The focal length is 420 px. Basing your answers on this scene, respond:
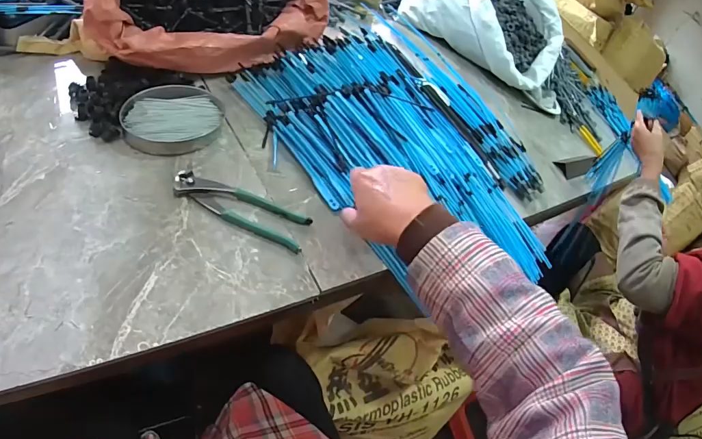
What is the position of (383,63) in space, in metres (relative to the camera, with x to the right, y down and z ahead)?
(0.062, -0.249, 0.647)

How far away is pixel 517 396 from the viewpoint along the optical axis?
0.304 metres

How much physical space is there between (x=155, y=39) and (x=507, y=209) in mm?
554

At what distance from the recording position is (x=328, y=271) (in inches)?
18.12

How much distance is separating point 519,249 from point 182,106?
0.499 m

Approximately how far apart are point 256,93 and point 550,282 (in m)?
0.872

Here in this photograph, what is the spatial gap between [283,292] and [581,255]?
1000 millimetres

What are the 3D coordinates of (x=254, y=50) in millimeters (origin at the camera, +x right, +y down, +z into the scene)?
(-134, -262, 596)

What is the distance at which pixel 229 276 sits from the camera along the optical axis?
0.410 m

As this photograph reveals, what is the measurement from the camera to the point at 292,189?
1.683 ft

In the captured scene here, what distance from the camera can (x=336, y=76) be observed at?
1.996 ft

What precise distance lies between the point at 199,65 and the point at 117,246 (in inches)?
12.50

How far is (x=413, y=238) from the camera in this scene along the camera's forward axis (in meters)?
0.369

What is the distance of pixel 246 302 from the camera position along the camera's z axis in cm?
40.0

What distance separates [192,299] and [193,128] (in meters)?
0.225

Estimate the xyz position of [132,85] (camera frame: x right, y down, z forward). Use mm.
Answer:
(-288, -194, 503)

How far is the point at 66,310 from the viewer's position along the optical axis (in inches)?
12.49

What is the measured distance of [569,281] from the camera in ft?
3.461
